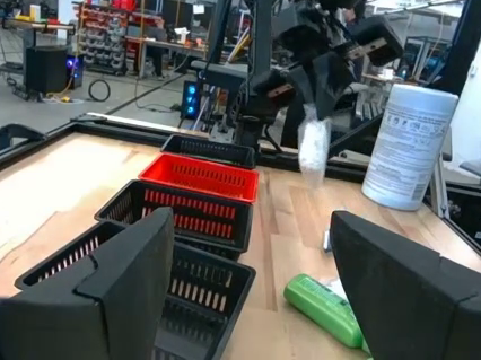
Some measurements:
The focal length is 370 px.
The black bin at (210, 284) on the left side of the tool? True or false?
true
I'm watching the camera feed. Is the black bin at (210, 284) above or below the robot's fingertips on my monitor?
In the shot, the black bin at (210, 284) is below the robot's fingertips.
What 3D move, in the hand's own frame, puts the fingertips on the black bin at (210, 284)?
Measured from the fingertips in the end effector's frame, the black bin at (210, 284) lies 0.7 inches left, 6.0 inches down and 6.4 inches forward.
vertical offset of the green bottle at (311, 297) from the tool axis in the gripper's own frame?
The TCP, moving up or down in the tool frame to center on the green bottle at (311, 297), needs to go 6.8 inches down.
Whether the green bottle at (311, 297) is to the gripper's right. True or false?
true
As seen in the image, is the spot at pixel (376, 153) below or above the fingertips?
In the image, the spot at pixel (376, 153) is above the fingertips.
